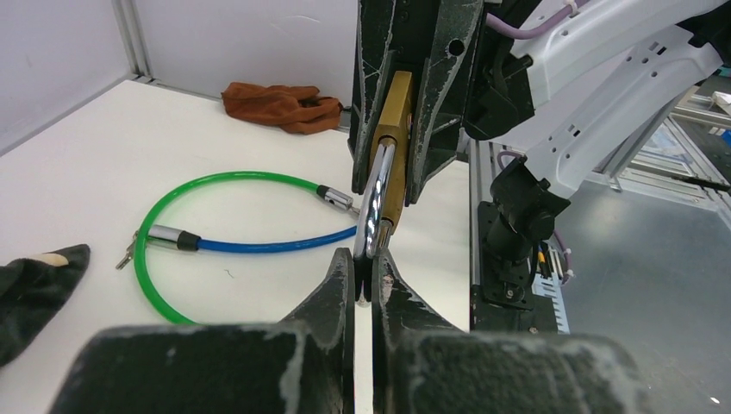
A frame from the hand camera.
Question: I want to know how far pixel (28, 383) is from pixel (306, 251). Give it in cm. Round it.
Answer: Straight line: 30 cm.

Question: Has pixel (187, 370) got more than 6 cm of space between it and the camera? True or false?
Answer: False

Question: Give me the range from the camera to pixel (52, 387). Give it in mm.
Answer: It's roughly 344 mm from the lens.

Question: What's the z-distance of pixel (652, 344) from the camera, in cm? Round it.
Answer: Estimated at 49 cm.

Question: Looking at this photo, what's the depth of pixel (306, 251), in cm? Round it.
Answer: 51 cm, roughly.

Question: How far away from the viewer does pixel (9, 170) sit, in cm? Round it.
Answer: Roughly 52 cm from the viewpoint.

